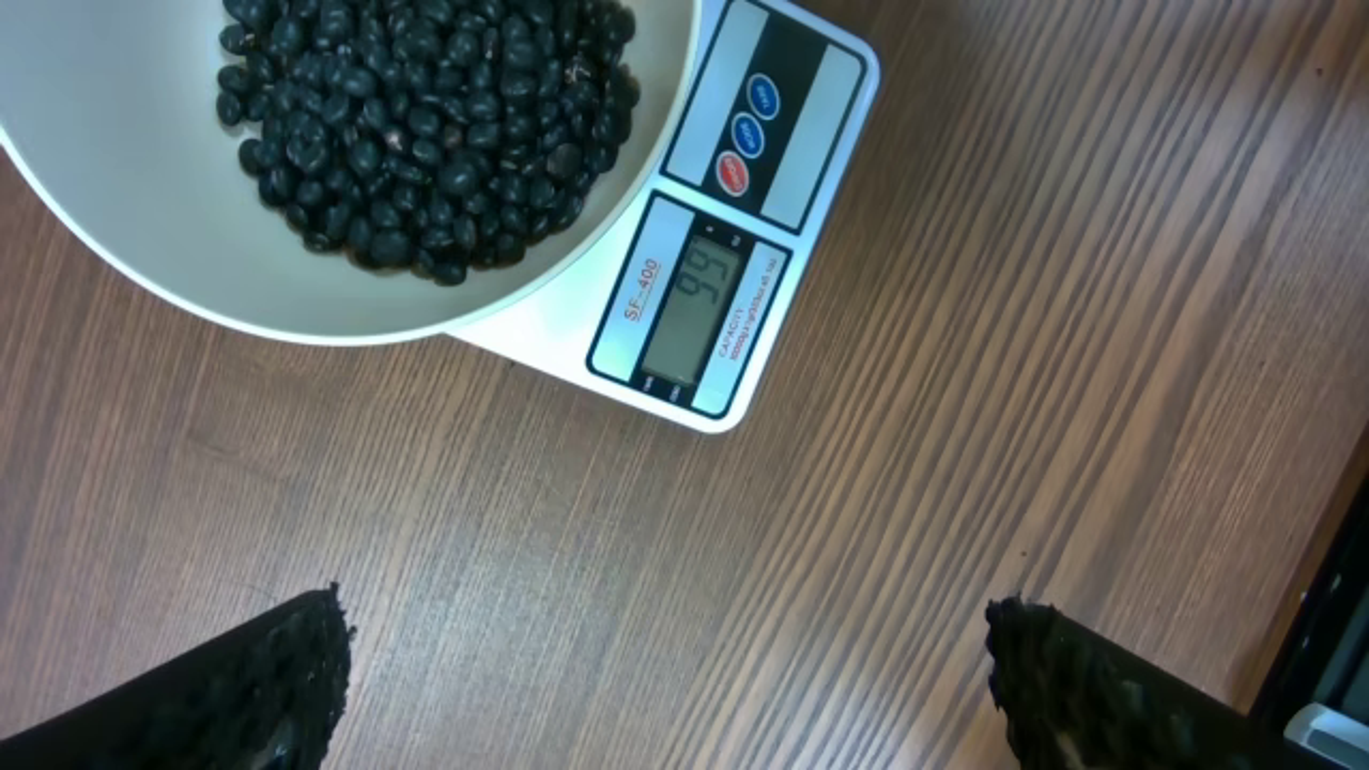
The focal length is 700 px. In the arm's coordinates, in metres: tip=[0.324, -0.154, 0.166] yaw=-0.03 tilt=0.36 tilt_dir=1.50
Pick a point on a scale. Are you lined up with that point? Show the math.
Scale: pixel (653, 324)
Where the gripper would land: (675, 431)
Error right in the image ~ -0.008 m
Error up in the image ~ 0.042 m
Image right, in the arm's axes = (cos(yaw), sin(yaw)) = (cos(-0.03), sin(-0.03)) = (1.000, -0.030)
Image up, in the arm's axes = (-sin(yaw), cos(yaw)) = (0.030, 1.000)
Move = error right * image right + error up * image up = -0.008 * (1.000, -0.030) + 0.042 * (0.030, 1.000) = (-0.007, 0.042) m
Target = tip + move = (0.324, -0.154) + (-0.007, 0.042) = (0.317, -0.112) m
Distance to move = sqrt((-0.007)**2 + 0.042**2) = 0.043 m
Lined up (within 0.02 m)? 0.043 >= 0.02, so no
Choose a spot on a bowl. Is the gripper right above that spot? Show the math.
Bowl: pixel (120, 148)
Where the gripper would land: (675, 431)
Error right in the image ~ -0.147 m
Error up in the image ~ 0.087 m
Image right, in the arm's axes = (cos(yaw), sin(yaw)) = (cos(-0.03), sin(-0.03)) = (1.000, -0.030)
Image up, in the arm's axes = (-sin(yaw), cos(yaw)) = (0.030, 1.000)
Move = error right * image right + error up * image up = -0.147 * (1.000, -0.030) + 0.087 * (0.030, 1.000) = (-0.144, 0.091) m
Target = tip + move = (0.324, -0.154) + (-0.144, 0.091) = (0.180, -0.063) m
Distance to move = sqrt((-0.144)**2 + 0.091**2) = 0.170 m
Lined up (within 0.02 m)? 0.170 >= 0.02, so no
